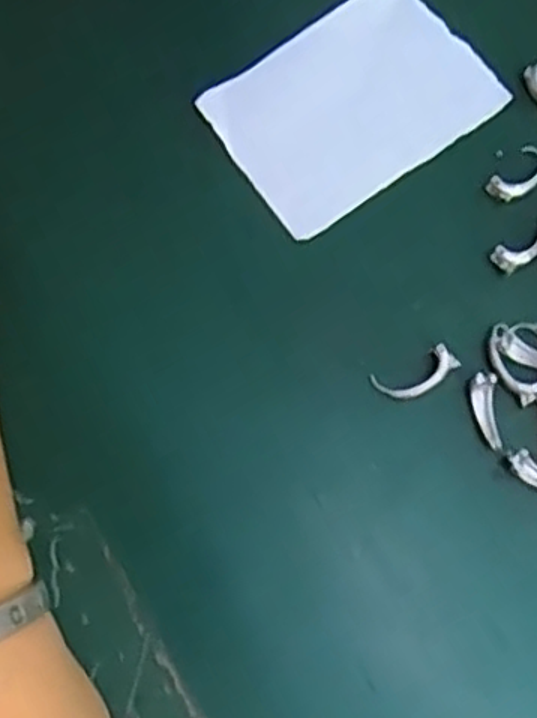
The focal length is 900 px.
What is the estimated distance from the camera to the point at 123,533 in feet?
0.78

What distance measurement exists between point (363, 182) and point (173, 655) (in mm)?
138

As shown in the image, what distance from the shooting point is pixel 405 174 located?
0.843 ft

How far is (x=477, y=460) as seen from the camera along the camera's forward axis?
23.9 cm

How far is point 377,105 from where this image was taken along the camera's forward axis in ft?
0.85

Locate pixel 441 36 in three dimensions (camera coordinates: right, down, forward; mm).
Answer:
(51, -95, 265)

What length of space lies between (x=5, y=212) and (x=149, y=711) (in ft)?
0.46

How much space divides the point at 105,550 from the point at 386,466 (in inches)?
3.04

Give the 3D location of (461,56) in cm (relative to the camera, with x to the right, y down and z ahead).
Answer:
(5.7, -8.9, 26.3)

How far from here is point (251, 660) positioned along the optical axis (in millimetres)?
231

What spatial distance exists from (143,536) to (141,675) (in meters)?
0.04

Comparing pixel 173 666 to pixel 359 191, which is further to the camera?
pixel 359 191

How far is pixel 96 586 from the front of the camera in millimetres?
234

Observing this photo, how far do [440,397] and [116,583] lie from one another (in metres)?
0.10

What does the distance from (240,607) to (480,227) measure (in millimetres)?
123

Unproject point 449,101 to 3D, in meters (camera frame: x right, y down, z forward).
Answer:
(0.053, -0.075, 0.260)

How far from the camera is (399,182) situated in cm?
25.7

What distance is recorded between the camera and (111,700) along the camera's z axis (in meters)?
0.23

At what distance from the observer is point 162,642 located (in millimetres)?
231
